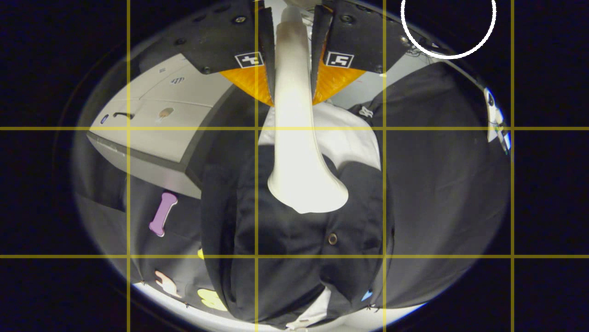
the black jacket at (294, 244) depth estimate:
222 millimetres
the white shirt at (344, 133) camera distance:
304 millimetres
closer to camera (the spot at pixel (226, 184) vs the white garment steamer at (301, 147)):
the white garment steamer at (301, 147)
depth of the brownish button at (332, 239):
233 millimetres
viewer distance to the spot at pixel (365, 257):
231 millimetres
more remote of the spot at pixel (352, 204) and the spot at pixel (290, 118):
the spot at pixel (352, 204)
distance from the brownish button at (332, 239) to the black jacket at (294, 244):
73 millimetres
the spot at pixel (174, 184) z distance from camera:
269 millimetres
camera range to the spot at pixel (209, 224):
231 millimetres
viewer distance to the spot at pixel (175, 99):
217 millimetres
